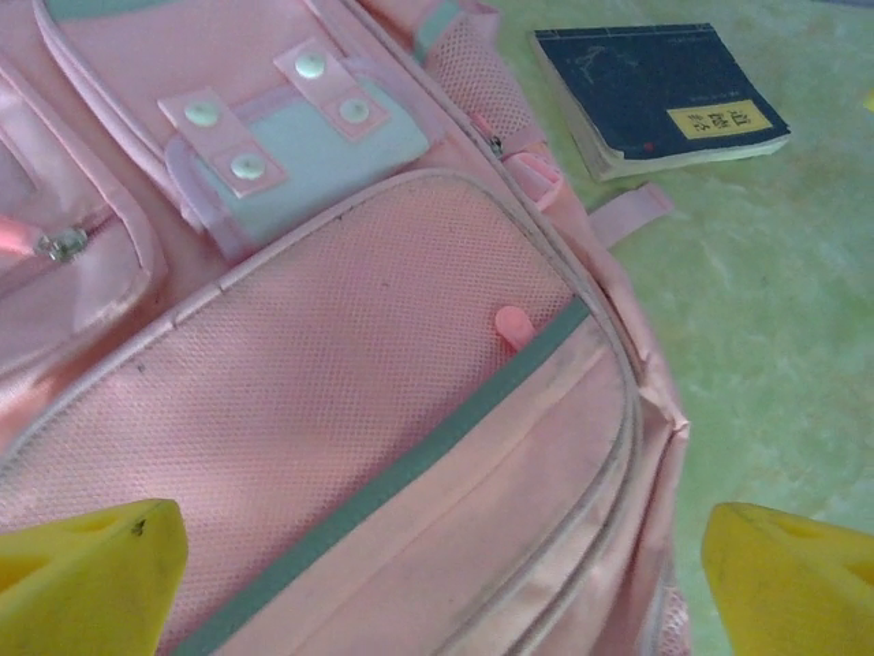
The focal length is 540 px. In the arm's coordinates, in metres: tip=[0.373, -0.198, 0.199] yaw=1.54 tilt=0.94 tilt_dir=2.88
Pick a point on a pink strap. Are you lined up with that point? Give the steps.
Pink strap: pixel (642, 205)
Where the gripper would land if lowered straight down: (358, 520)
Gap right in the image ≈ 0.197 m
Gap up in the image ≈ 0.217 m
Image right, in the arm's axes = (cos(yaw), sin(yaw)) = (cos(1.54), sin(1.54)) = (0.031, 1.000)
Image up, in the arm's axes = (-sin(yaw), cos(yaw)) = (-1.000, 0.031)
Move = gap right * image right + gap up * image up = 0.197 * (0.031, 1.000) + 0.217 * (-1.000, 0.031) = (-0.211, 0.204) m
New position = tip + move = (0.373, -0.198) + (-0.211, 0.204) = (0.162, 0.006) m
Length of the move = sqrt((-0.211)^2 + 0.204^2) = 0.293 m
Lined up (within 0.02 m)? 0.293 >= 0.02, so no
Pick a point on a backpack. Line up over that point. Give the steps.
Backpack: pixel (387, 372)
Where the gripper would land if lowered straight down: (358, 520)
Gap right in the image ≈ 0.008 m
Gap up in the image ≈ 0.054 m
Image right, in the arm's axes = (cos(yaw), sin(yaw)) = (cos(1.54), sin(1.54)) = (0.031, 1.000)
Image up, in the arm's axes = (-sin(yaw), cos(yaw)) = (-1.000, 0.031)
Move = gap right * image right + gap up * image up = 0.008 * (0.031, 1.000) + 0.054 * (-1.000, 0.031) = (-0.054, 0.010) m
New position = tip + move = (0.373, -0.198) + (-0.054, 0.010) = (0.319, -0.188) m
Length of the move = sqrt((-0.054)^2 + 0.010^2) = 0.055 m
Lined up already (within 0.02 m)? 0.055 >= 0.02, so no
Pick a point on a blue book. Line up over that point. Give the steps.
Blue book: pixel (657, 96)
Where the gripper would land if lowered straight down: (358, 520)
Gap right in the image ≈ 0.214 m
Gap up in the image ≈ 0.309 m
Image right, in the arm's axes = (cos(yaw), sin(yaw)) = (cos(1.54), sin(1.54)) = (0.031, 1.000)
Image up, in the arm's axes = (-sin(yaw), cos(yaw)) = (-1.000, 0.031)
Move = gap right * image right + gap up * image up = 0.214 * (0.031, 1.000) + 0.309 * (-1.000, 0.031) = (-0.302, 0.224) m
New position = tip + move = (0.373, -0.198) + (-0.302, 0.224) = (0.071, 0.026) m
Length of the move = sqrt((-0.302)^2 + 0.224^2) = 0.376 m
Lined up already (within 0.02 m)? 0.376 >= 0.02, so no
